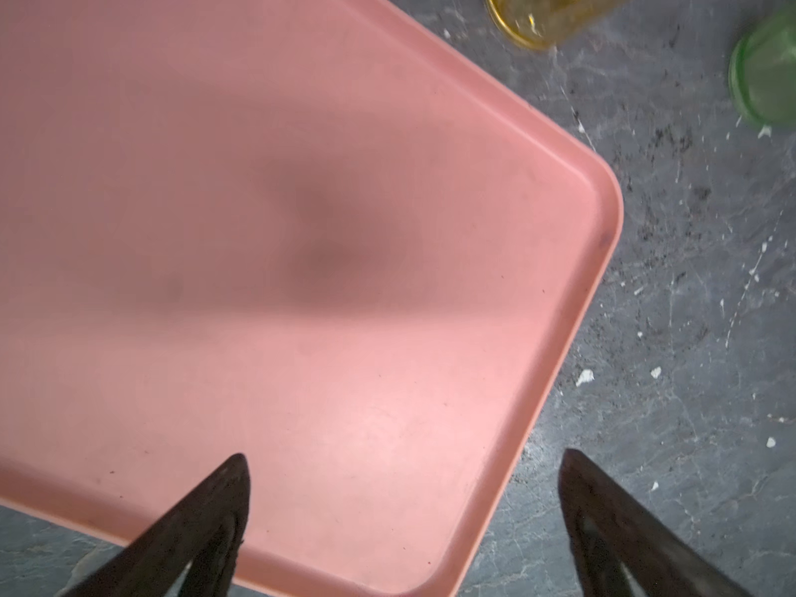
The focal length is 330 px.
Give the sideways direction in the photo in which the salmon-pink tray at (272, 243) must be moved to align with the gripper. right
Does a forward translation of 48 mm carry the gripper's fingertips past the point level with the salmon-pink tray at (272, 243)? (yes/no) no
